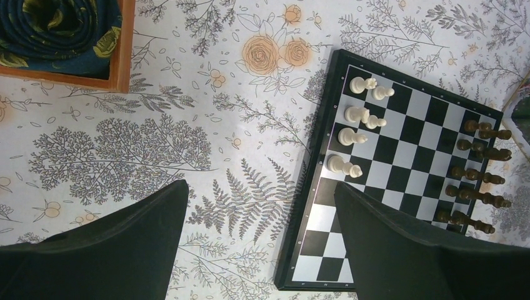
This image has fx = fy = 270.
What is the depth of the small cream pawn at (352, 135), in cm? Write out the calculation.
Physical size: about 2.7 cm
Edge pixels: (338, 138), (362, 134)
Apparent size = sqrt((362 - 338)^2 + (138 - 134)^2) = 24 px
Distance from the camera = focal length * physical size / apparent size = 270 * 2.7 / 24 = 30.4 cm
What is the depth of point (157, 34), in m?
0.244
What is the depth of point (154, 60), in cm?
24.7
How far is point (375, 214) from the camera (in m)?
0.096
